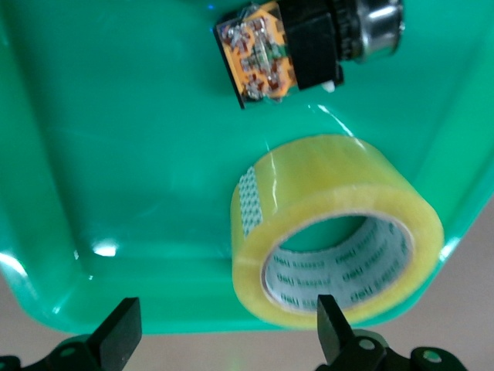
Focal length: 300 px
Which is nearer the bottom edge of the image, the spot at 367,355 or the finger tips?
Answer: the spot at 367,355
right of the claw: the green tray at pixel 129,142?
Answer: nope
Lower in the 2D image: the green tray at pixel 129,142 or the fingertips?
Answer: the fingertips
